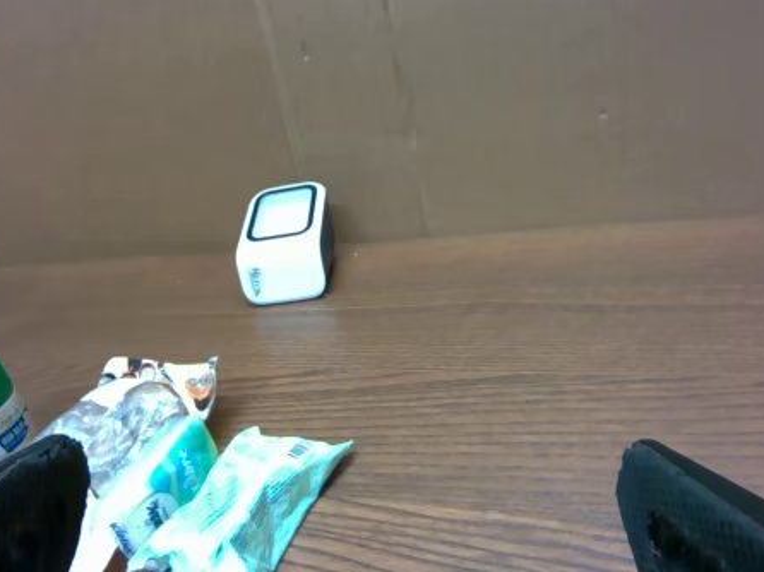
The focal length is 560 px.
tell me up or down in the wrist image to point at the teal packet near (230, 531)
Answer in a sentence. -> Pointing the TCP at the teal packet near (230, 531) means moving it in the image down.
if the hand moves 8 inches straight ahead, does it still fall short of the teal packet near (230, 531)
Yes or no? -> No.
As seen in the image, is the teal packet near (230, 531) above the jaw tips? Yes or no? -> No.
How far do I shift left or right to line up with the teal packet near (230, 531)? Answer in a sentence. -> Lining my fingers up with the teal packet near (230, 531) takes a sideways move of 2.5 inches to the left.
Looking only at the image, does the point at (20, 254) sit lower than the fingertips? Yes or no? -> No.
